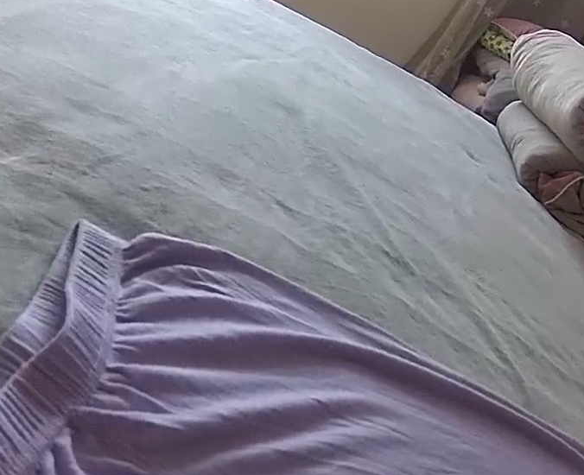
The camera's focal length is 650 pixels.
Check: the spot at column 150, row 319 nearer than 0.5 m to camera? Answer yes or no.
Yes.
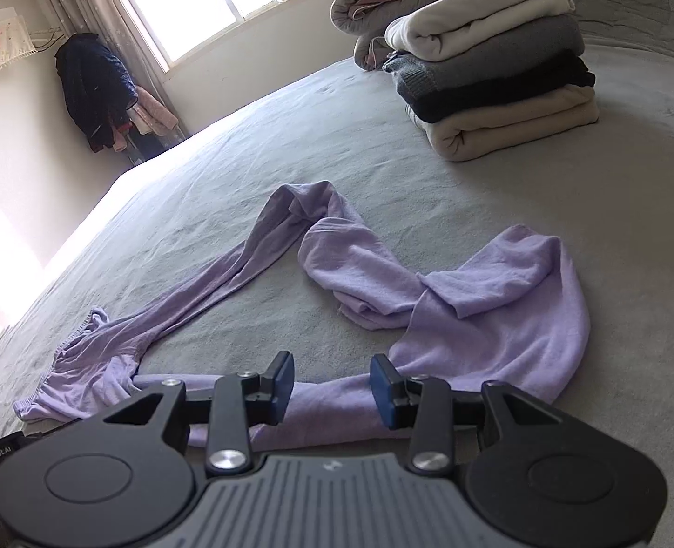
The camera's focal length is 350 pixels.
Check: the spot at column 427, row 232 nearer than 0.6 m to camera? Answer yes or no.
Yes.
